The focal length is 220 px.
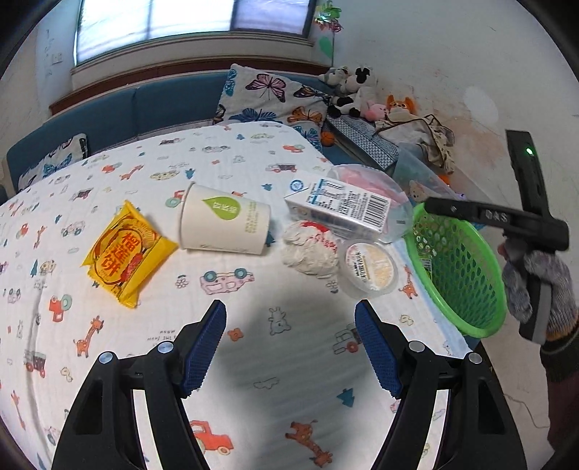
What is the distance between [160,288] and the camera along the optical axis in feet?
0.636

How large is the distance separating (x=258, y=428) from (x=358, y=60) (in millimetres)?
1678

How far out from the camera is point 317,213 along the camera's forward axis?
0.729ft

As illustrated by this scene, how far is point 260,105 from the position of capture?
93.2 cm

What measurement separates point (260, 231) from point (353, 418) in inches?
7.53

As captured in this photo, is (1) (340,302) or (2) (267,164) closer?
(1) (340,302)

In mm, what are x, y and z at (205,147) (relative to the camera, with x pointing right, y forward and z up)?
(-161, 380, 191)

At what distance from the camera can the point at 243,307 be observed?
20.0cm

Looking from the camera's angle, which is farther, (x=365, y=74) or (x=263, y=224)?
(x=365, y=74)

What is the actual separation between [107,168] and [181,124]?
809mm

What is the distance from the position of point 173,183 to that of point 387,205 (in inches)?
11.60

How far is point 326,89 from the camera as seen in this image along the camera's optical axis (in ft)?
3.608

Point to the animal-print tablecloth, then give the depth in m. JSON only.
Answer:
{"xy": [152, 166], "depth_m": 0.320}

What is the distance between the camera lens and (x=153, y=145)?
369mm

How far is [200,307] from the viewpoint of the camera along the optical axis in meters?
0.191

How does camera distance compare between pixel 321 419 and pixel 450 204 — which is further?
pixel 450 204

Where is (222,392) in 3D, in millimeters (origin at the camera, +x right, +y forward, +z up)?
(-54, 147, -119)

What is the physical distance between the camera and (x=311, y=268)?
0.213 metres
